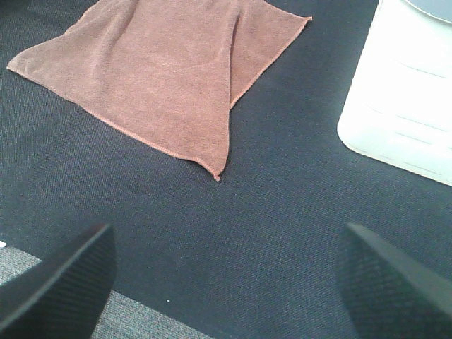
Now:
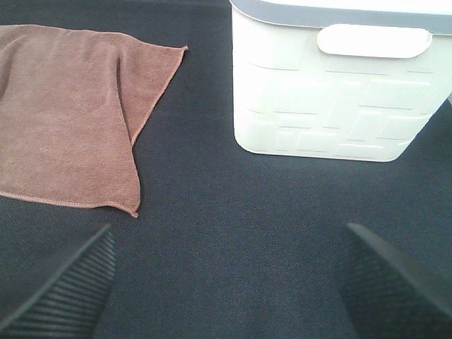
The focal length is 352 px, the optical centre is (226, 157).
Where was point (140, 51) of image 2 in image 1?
[262, 13]
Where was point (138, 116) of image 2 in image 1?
[242, 80]
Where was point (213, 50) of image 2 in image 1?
[339, 27]
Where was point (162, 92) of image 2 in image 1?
[273, 60]
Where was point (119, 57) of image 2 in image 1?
[239, 14]
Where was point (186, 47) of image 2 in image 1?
[311, 18]
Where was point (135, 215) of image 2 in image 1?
[217, 179]
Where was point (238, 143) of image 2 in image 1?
[338, 135]
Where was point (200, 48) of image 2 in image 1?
[325, 22]
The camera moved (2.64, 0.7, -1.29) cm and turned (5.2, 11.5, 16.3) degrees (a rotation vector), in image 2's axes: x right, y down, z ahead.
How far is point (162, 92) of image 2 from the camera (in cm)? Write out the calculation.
Same point in image 1: (273, 60)
Lens distortion: small
With the camera's turn undone = (273, 60) rotated by (-5.2, -11.5, -16.3) degrees = (179, 94)
Parallax in x = 179 - 162 = 17 px
Pixels from centre = 179 - 226 = -47 px
Depth = (focal length * move right - pixels from centre * move ahead) / parallax = (352 * 2.64 - (-47) * (-1.29)) / 17 = (929.28 - 60.63) / 17 = 868.65 / 17 = 51.1 cm
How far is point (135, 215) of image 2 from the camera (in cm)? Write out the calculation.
Same point in image 1: (217, 179)
Lens distortion: small
With the camera's turn undone = (217, 179) rotated by (-5.2, -11.5, -16.3) degrees = (157, 224)
Parallax in x = 157 - 135 = 22 px
Pixels from centre = 157 - 226 = -69 px
Depth = (focal length * move right - pixels from centre * move ahead) / parallax = (352 * 2.64 - (-69) * (-1.29)) / 22 = (929.28 - 89.01) / 22 = 840.27 / 22 = 38.2 cm
